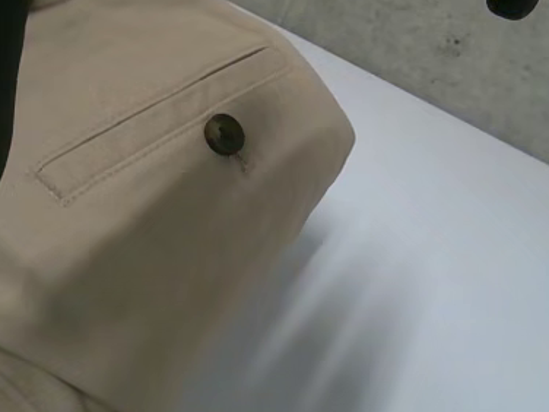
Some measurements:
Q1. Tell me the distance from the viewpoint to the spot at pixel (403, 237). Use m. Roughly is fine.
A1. 0.38 metres

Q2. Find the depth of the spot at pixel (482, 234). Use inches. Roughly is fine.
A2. 17 inches

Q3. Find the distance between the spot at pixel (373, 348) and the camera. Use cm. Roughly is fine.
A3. 28 centimetres

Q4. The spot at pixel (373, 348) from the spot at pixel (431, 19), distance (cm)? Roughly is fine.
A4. 47 centimetres

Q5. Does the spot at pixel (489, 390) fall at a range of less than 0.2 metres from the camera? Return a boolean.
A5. false

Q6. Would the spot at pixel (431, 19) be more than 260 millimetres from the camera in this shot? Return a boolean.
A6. true

